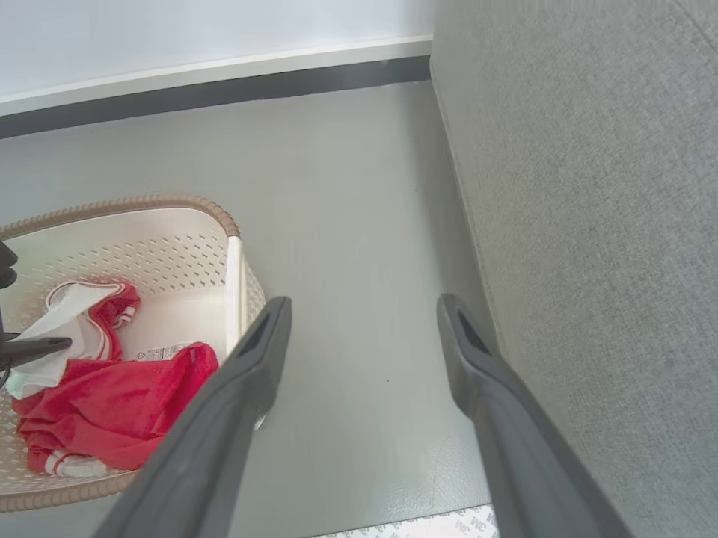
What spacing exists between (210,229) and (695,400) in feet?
1.233

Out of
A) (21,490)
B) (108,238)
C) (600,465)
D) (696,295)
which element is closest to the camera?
(696,295)

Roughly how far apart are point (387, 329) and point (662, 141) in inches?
12.67

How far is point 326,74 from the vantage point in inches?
22.77

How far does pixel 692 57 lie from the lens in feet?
0.469

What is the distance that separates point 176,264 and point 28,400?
18.6 centimetres

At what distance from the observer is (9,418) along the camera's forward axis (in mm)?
343

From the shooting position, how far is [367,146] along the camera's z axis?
55.1 cm

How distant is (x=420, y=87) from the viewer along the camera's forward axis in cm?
58.6

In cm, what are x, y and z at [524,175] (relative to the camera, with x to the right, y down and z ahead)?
(11.1, -6.2, 24.3)

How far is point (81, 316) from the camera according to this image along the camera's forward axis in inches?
14.57

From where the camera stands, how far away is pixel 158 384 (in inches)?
13.28

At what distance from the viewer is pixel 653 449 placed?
146 mm

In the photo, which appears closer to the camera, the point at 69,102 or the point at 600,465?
the point at 600,465

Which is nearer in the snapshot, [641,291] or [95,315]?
[641,291]

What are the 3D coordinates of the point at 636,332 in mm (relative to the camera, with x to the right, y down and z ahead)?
(124, 28, 153)

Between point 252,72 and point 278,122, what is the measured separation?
74 mm
